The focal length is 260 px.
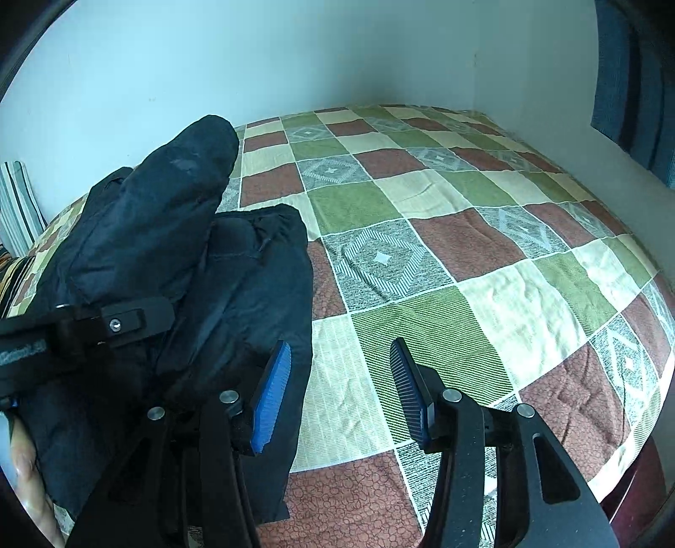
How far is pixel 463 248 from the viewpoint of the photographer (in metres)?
0.254

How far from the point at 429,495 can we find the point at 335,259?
0.221 metres

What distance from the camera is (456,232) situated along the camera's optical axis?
0.272 meters

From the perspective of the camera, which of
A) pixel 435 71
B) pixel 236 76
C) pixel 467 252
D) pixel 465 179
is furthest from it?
pixel 435 71

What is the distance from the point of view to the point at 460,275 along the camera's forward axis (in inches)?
8.98

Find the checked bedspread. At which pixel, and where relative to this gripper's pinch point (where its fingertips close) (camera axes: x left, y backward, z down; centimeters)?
(464, 253), offset (-12.7, -11.9, -6.5)

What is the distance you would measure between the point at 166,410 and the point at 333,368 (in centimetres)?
13.4

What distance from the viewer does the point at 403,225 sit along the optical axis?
0.944ft

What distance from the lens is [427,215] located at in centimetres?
29.8

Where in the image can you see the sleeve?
(160, 211)

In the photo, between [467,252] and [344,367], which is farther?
[467,252]

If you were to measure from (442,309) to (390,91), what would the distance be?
80.0 centimetres

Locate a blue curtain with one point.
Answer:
(633,84)

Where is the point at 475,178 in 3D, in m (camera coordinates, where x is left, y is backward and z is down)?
(-0.217, -0.358, -0.167)

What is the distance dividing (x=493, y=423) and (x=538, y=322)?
0.176 metres

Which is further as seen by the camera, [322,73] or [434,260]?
[322,73]

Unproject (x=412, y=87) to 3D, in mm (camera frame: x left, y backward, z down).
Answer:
(-238, -665, -653)

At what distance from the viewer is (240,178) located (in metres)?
0.400

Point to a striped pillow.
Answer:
[17,202]

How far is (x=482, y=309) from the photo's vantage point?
0.656 ft

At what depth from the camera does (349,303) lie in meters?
0.221
